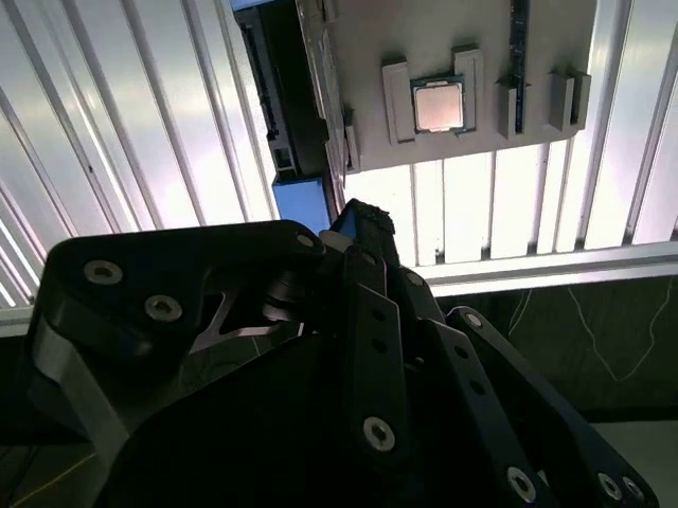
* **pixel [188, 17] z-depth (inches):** 11.0
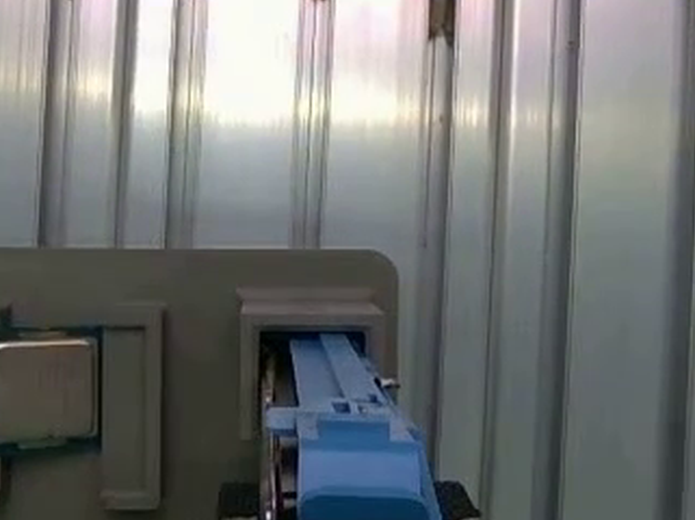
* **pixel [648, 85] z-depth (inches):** 11.1
